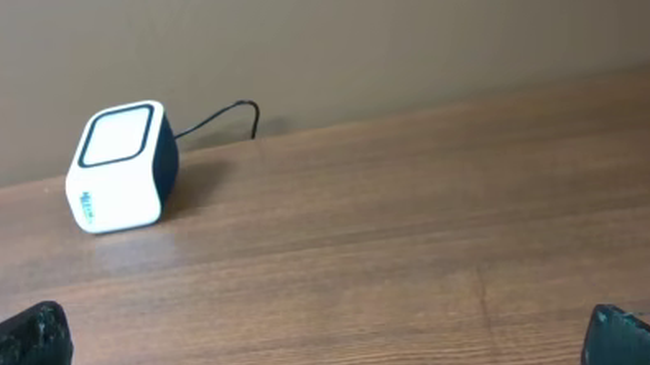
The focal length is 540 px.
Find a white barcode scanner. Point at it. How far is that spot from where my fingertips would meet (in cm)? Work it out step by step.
Where the fingertips would meet: pixel (326, 329), depth ≈ 9.5 cm
White barcode scanner: pixel (125, 161), depth ≈ 50.9 cm
Forward = object depth − fingertip depth = 50.9 − 9.5 = 41.4 cm
Right of the fingertips ≈ -19.2 cm
Down from the fingertips ≈ -0.7 cm
Straight-line distance = √(forward² + right² + down²) = √(41.4² + (-19.2)² + (-0.7)²) = 45.6 cm
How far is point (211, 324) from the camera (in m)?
0.376
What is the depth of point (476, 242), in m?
0.392
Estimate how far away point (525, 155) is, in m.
0.486
